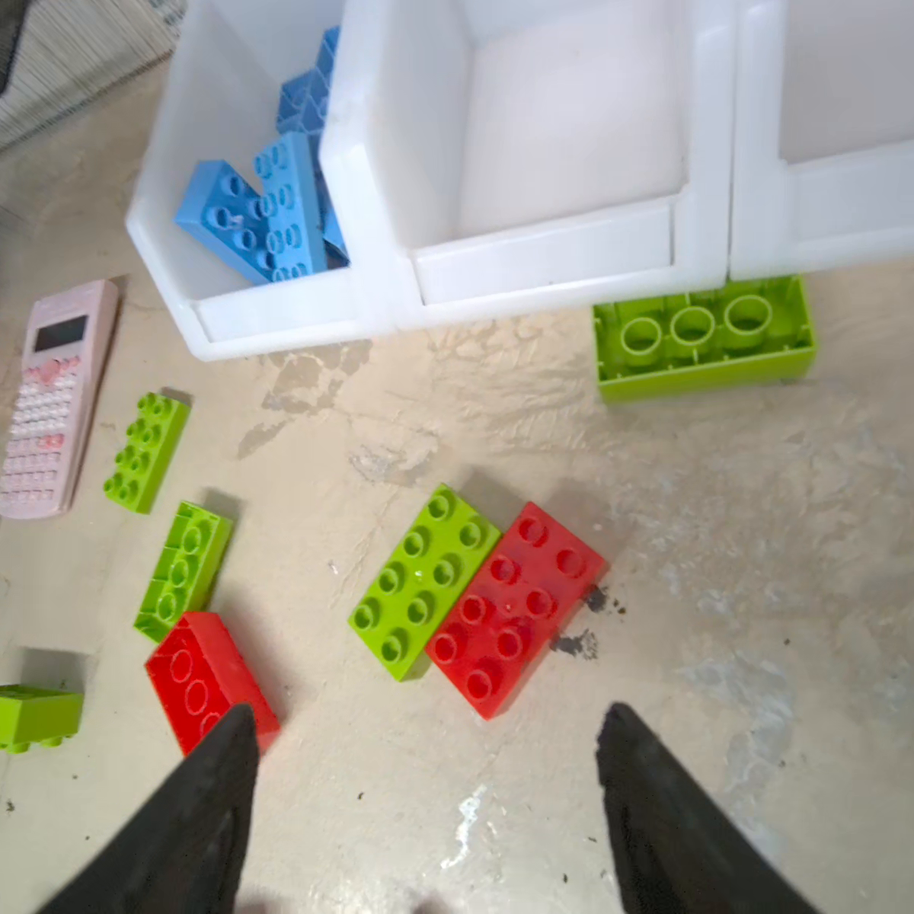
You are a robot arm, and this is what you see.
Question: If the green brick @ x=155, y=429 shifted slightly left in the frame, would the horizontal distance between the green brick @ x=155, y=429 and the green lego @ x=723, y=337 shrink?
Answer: No

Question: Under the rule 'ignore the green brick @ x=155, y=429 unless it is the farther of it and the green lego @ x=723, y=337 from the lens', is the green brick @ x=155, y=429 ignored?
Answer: No

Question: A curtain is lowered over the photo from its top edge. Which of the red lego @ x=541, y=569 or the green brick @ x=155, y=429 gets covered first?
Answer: The green brick

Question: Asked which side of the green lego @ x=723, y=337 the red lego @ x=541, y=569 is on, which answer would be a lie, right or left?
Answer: Right

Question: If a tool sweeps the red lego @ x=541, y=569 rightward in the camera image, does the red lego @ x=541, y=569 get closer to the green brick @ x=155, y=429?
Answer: No

